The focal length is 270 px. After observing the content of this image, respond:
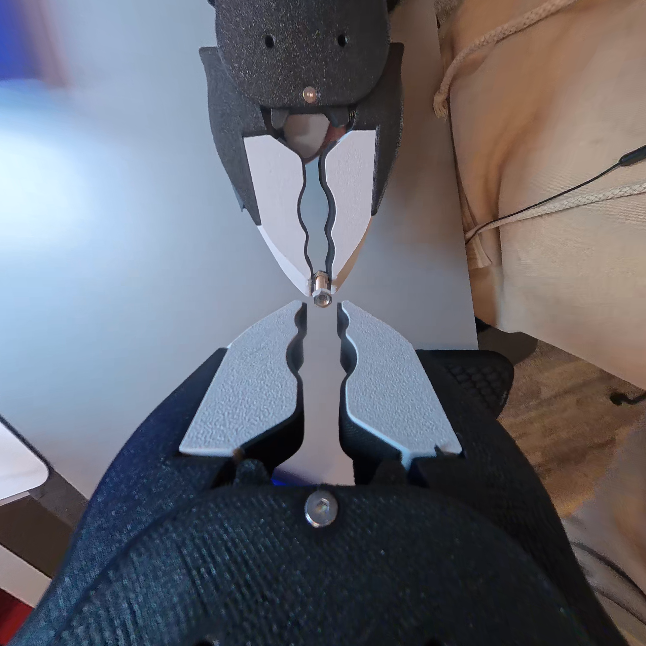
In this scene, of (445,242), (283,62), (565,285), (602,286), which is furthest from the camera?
(445,242)

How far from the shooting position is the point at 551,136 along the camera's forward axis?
191mm

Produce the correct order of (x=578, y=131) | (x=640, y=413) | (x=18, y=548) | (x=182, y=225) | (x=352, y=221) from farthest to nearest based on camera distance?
1. (x=640, y=413)
2. (x=18, y=548)
3. (x=182, y=225)
4. (x=578, y=131)
5. (x=352, y=221)

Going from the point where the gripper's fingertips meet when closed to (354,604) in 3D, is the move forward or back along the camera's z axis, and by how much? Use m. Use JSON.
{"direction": "back", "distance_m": 0.105}

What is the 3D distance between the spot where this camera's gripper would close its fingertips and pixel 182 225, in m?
0.193

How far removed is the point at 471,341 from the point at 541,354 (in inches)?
53.65

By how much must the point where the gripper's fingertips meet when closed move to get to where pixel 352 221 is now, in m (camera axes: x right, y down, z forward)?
(0.017, -0.049, 0.009)

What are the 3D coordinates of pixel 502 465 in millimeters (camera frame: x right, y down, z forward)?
(40, 32, 61)

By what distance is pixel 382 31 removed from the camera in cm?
11.4

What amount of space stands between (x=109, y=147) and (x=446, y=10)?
327 millimetres

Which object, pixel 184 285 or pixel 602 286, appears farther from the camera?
pixel 184 285

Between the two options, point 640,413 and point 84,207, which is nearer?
point 84,207

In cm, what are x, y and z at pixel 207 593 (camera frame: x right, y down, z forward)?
(-1.7, 4.0, 4.0)

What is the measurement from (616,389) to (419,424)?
2.222 m

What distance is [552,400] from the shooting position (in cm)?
148.7

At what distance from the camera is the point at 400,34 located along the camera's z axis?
0.227 m

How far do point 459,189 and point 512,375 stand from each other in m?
0.250

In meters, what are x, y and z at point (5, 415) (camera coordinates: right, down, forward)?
(-0.351, 0.102, 0.299)

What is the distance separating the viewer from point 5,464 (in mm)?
316

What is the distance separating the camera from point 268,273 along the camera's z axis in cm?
28.6

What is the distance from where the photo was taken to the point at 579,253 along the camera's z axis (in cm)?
20.3

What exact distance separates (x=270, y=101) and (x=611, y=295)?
0.838ft

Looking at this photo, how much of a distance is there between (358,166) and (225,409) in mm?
133

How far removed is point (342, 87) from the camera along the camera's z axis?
12.1cm

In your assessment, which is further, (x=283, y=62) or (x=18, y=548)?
(x=18, y=548)

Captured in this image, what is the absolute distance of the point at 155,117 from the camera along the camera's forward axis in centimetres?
22.4

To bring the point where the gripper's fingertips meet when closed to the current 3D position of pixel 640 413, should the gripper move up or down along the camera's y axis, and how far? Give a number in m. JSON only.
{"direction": "down", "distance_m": 0.556}
